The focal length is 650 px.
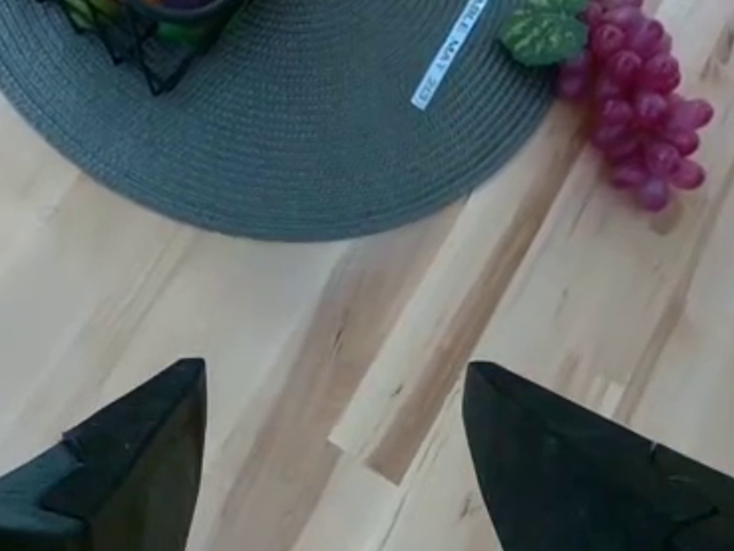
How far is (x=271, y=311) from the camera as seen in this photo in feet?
1.077

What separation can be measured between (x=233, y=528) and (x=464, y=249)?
0.624 feet

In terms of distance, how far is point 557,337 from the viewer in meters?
0.374

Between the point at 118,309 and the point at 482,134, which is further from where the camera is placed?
the point at 482,134

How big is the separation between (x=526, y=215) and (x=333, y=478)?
0.598 feet

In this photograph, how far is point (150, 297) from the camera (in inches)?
12.25

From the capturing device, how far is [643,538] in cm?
6.6

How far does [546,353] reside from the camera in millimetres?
370

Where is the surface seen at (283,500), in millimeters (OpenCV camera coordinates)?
(-42, 111, 315)

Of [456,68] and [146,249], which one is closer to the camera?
[146,249]

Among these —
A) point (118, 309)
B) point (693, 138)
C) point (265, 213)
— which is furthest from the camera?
point (693, 138)

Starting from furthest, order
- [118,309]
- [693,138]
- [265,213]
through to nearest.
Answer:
[693,138], [265,213], [118,309]

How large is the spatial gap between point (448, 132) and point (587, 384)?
0.530 feet

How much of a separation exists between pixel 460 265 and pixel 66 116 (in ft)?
0.731

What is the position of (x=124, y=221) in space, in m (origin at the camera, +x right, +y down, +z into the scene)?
(-0.123, -0.027, 0.313)

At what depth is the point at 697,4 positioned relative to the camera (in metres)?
0.445

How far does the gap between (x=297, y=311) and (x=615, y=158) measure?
20.7 cm

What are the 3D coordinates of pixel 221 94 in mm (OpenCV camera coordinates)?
(-78, -97, 339)

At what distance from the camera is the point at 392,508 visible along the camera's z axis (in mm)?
331

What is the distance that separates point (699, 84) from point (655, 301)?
0.147 metres

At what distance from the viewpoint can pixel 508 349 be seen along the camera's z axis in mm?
364

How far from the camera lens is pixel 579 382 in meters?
0.374
